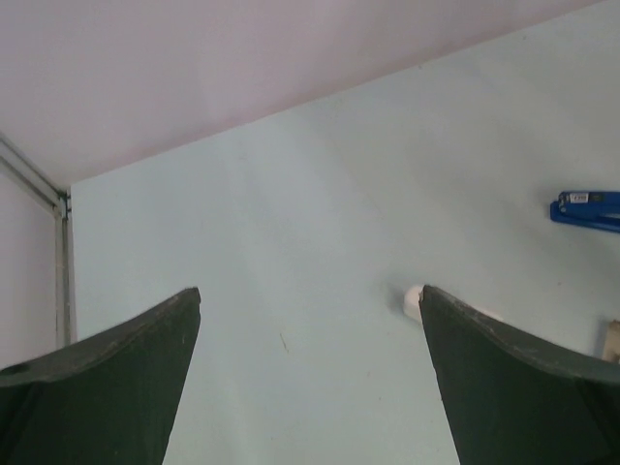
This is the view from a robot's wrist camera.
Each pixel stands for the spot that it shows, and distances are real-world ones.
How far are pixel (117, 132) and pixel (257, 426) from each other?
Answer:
45.3 cm
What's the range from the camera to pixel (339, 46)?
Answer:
58.6 cm
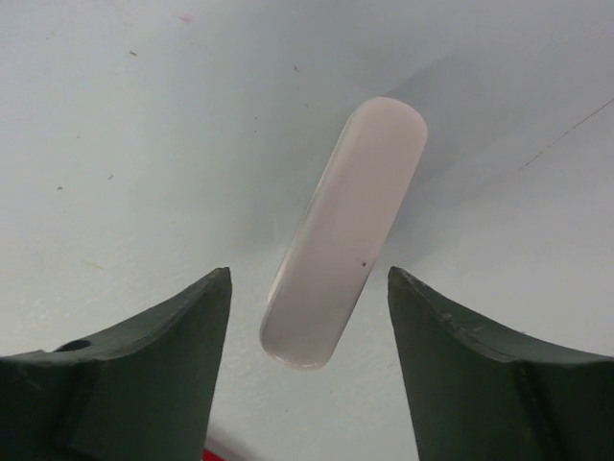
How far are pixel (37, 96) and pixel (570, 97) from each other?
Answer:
24.0 cm
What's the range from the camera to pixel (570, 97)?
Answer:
16.5 cm
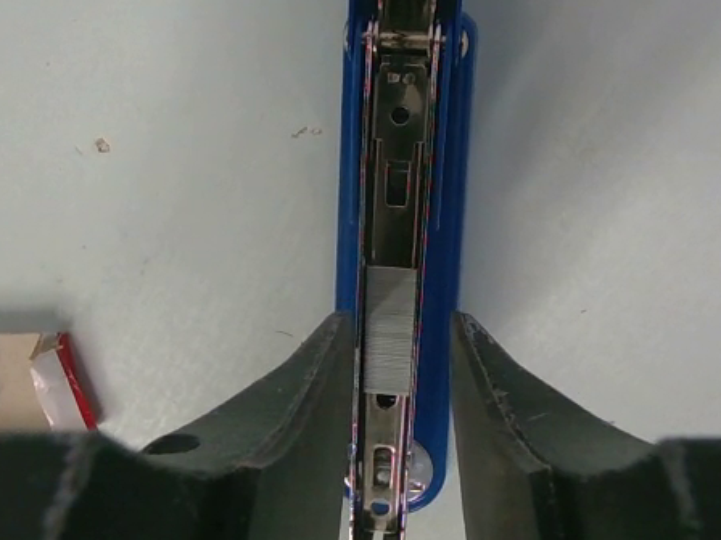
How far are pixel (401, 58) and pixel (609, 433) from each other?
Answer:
8.9 cm
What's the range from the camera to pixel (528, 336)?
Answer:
18.1 cm
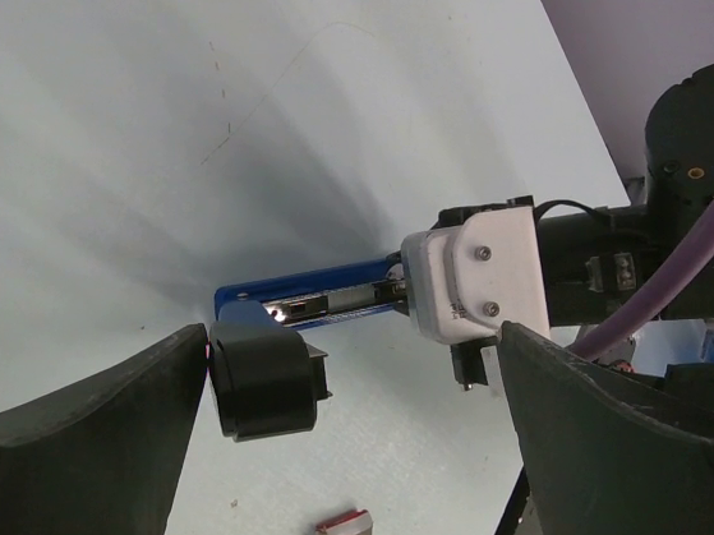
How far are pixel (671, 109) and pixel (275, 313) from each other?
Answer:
20.2 cm
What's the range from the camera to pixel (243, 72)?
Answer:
28.7 cm
